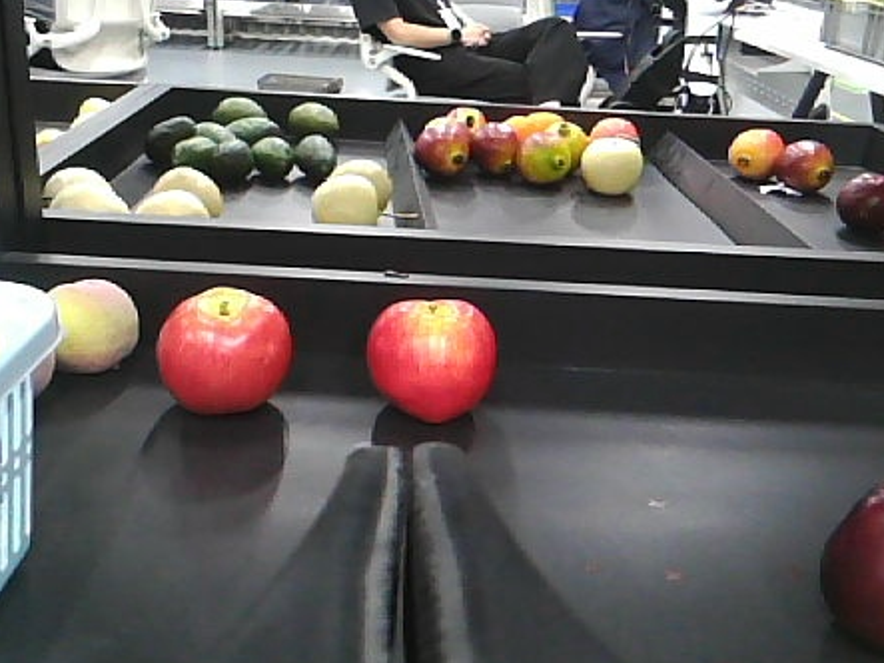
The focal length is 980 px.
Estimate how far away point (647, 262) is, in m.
0.936
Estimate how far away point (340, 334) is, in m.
0.845
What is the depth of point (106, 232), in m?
0.933
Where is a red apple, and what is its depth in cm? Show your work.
Pixel: (434, 348)
Edges: (368, 361), (495, 361)
Apparent size = 495 - 368 = 127 px
Physical size: about 9.5 cm
Distance from the camera = focal length * physical size / apparent size = 980 * 9.5 / 127 = 73.3 cm
